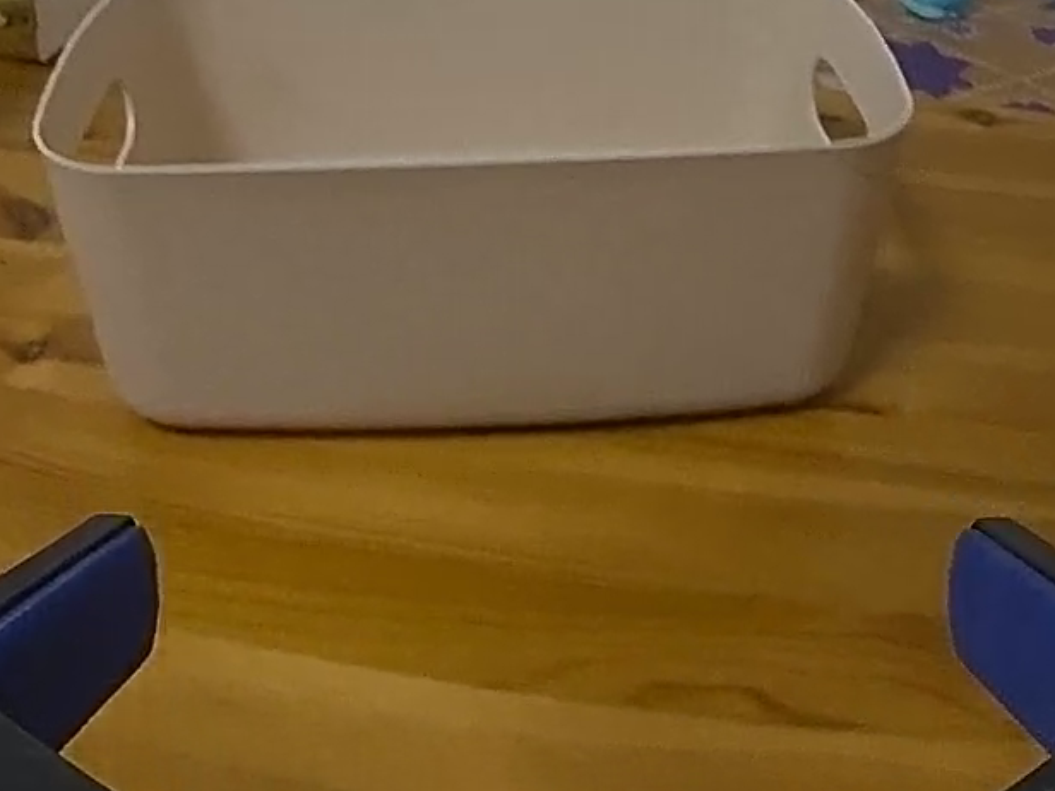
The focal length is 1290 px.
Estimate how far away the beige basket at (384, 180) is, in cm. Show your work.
Physical size ≈ 26.4 cm
Opposite edges: (53, 189), (889, 171)
Size in pixels = √((889 − 53)² + (189 − 171)²) = 836 px
Distance = focal length × physical size / size in pixels = 1290 × 26.4 / 836 = 40.7 cm
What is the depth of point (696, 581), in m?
0.394
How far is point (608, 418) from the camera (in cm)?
44.5
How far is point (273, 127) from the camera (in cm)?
57.6
